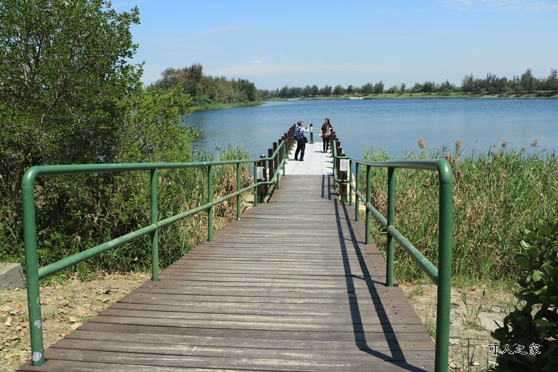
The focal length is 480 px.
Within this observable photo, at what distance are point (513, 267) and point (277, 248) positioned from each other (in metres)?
4.29

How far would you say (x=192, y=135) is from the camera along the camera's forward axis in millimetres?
9398

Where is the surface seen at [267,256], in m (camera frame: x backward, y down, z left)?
(-5.46, 0.81, 0.13)

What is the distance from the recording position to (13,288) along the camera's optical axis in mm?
6320

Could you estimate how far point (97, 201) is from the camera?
8180 mm

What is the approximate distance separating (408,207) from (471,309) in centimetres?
316

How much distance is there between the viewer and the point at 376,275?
446cm

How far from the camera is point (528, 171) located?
10.6m

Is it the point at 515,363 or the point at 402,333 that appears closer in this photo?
the point at 515,363

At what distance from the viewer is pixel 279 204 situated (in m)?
10.9

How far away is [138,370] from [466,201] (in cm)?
734

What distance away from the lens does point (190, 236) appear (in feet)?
29.0

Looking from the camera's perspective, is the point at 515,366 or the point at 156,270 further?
the point at 156,270

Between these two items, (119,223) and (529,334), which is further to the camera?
(119,223)

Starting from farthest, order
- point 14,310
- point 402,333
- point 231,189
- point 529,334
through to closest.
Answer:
1. point 231,189
2. point 14,310
3. point 402,333
4. point 529,334

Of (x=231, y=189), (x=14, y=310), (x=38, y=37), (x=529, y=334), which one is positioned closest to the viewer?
(x=529, y=334)

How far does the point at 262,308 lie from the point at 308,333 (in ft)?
1.95

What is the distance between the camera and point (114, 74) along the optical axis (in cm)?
857

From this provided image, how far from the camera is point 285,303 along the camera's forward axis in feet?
12.3

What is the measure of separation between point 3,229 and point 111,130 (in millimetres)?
2431

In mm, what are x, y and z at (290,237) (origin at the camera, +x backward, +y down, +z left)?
(-6793, 727, -166)

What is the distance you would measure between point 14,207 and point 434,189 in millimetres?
8253

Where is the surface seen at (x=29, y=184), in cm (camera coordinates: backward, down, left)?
(-250, -1, 130)
